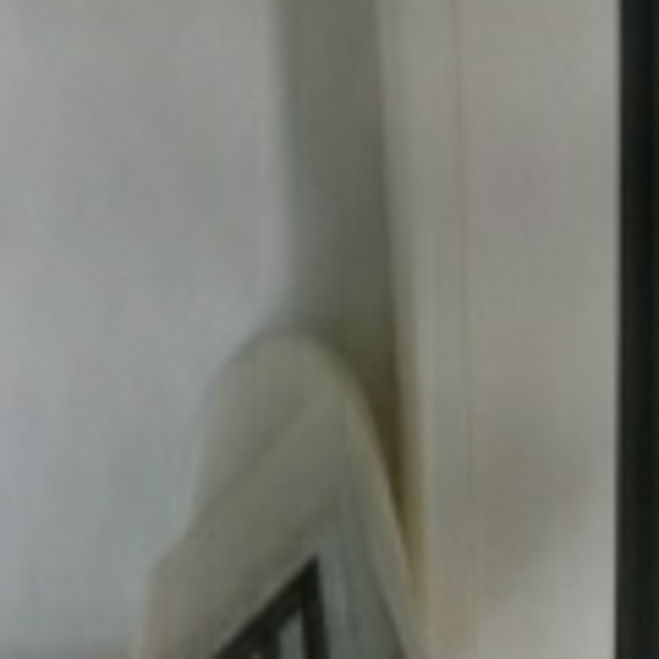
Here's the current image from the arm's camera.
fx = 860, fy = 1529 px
- further back: the surface at [359, 551] or the surface at [398, 359]: the surface at [398, 359]
- further back: the surface at [85, 123] or the surface at [453, 112]: the surface at [85, 123]
- viewer distance to the surface at [480, 123]: 111 millimeters
- depth at the surface at [606, 409]: 119 millimeters
- camera range to the surface at [475, 238]: 114 millimeters
- Distance (the surface at [480, 123], the surface at [606, 409]): 29 millimeters
- distance between the surface at [398, 359] and the surface at [453, 112]: 36 millimeters
